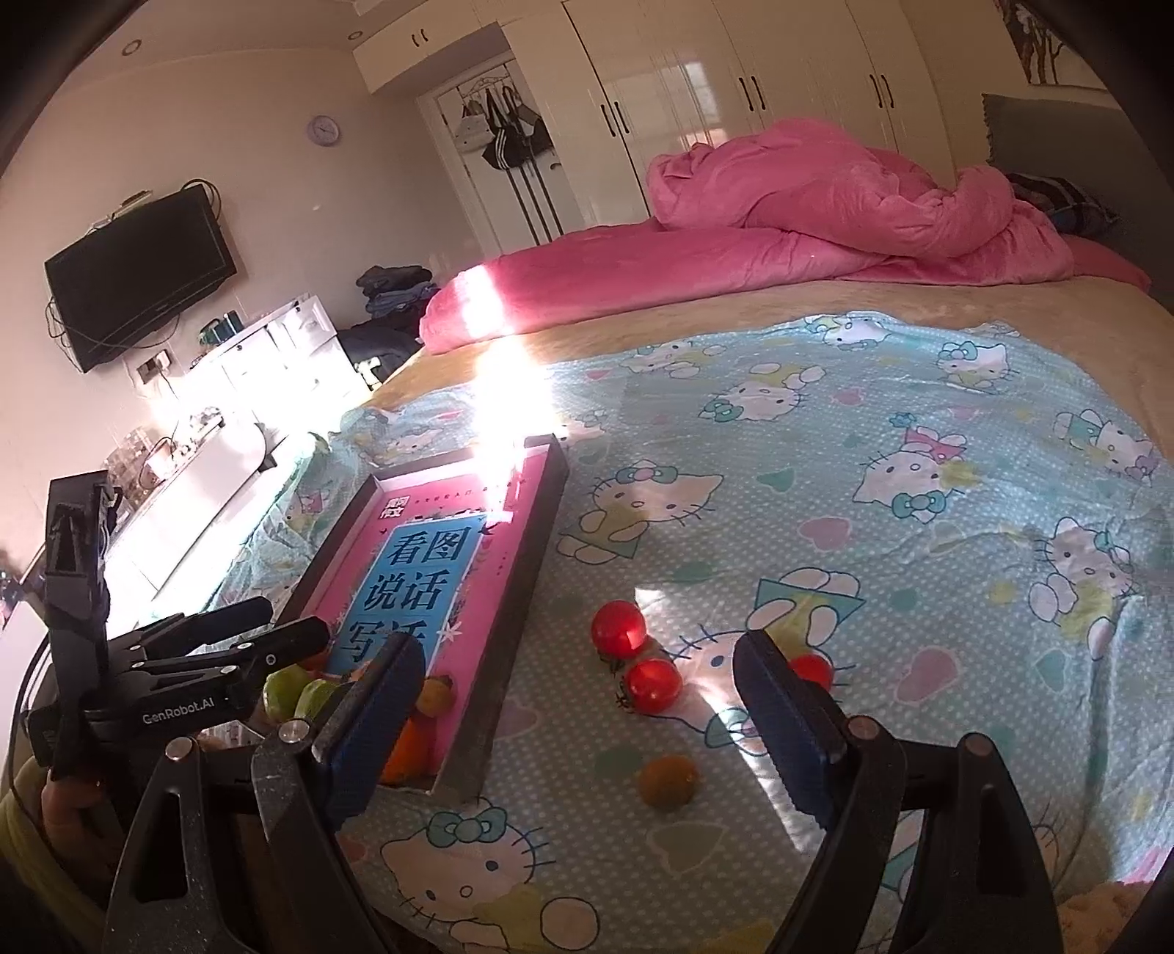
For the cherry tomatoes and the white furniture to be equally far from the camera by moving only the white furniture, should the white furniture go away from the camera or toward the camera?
Toward the camera
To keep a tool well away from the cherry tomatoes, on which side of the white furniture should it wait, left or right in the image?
Left
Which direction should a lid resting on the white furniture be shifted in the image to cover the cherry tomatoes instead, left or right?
Right
